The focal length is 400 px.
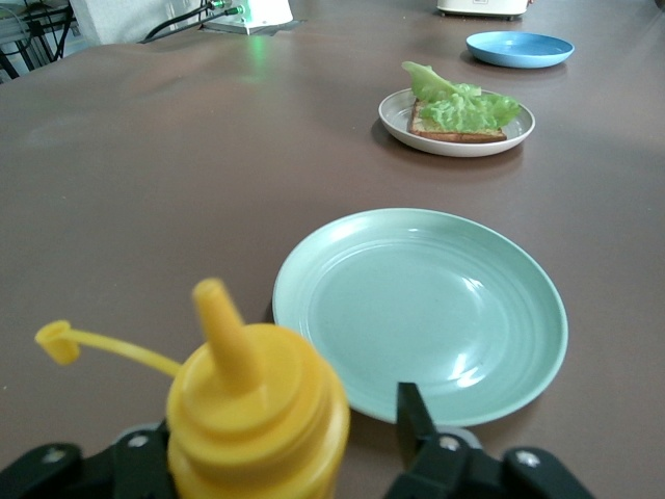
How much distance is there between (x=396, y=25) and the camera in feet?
3.372

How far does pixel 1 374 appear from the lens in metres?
0.266

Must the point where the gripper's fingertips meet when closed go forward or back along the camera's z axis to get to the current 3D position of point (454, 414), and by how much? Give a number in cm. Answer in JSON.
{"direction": "forward", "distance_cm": 5.8}

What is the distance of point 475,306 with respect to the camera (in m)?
0.299

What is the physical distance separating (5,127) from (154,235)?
39.1 centimetres

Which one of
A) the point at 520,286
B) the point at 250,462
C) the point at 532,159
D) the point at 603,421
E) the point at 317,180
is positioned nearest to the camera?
the point at 250,462

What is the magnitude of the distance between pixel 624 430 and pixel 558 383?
0.040 m

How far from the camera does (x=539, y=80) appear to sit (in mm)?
694

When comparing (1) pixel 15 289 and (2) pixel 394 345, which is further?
(1) pixel 15 289

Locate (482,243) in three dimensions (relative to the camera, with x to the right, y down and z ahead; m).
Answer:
(0.122, -0.006, 0.332)

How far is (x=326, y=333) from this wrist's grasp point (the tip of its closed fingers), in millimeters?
117

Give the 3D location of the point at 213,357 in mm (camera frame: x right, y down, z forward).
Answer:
(-31, 27, 103)

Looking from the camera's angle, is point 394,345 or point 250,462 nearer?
point 250,462

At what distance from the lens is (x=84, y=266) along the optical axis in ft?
1.137

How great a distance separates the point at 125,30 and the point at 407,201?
1056mm

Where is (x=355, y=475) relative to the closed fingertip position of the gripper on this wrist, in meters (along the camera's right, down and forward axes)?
(0.022, 0.062, 0.052)

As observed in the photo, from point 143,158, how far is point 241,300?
0.289 m

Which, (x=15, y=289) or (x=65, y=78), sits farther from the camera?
(x=65, y=78)

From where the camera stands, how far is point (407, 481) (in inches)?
3.46

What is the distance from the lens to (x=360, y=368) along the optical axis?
0.258 m

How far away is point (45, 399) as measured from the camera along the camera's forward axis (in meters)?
0.252

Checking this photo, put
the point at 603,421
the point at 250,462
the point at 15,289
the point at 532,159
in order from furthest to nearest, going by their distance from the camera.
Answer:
the point at 532,159, the point at 15,289, the point at 603,421, the point at 250,462

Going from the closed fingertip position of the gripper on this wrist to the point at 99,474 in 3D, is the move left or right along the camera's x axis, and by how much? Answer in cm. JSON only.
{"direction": "left", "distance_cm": 5.0}

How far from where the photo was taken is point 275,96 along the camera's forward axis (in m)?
0.650

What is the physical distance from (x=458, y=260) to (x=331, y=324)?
0.401 ft

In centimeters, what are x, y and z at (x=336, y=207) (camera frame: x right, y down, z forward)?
(0.1, -4.5, 41.1)

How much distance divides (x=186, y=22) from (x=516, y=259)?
111.9 cm
